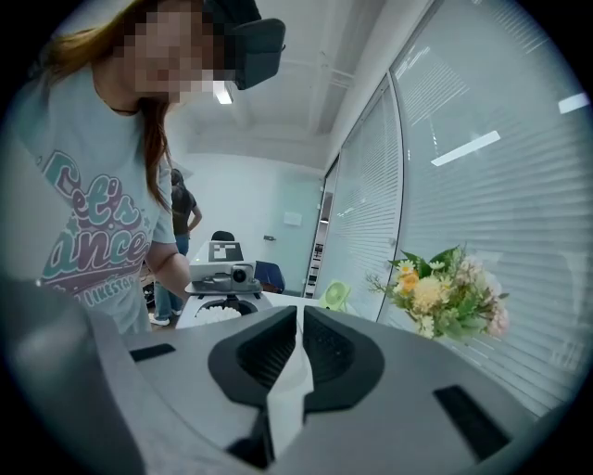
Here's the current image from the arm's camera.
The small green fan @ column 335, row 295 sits sixty-two centimetres from the camera.
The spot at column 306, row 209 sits two hundred thirty-four centimetres from the camera.
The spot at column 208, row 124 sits two hundred twenty-one centimetres from the camera.
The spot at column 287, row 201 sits two hundred thirty-two centimetres from the camera.
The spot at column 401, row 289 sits twenty-one centimetres from the camera.
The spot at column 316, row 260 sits two hundred forty-two centimetres from the camera.
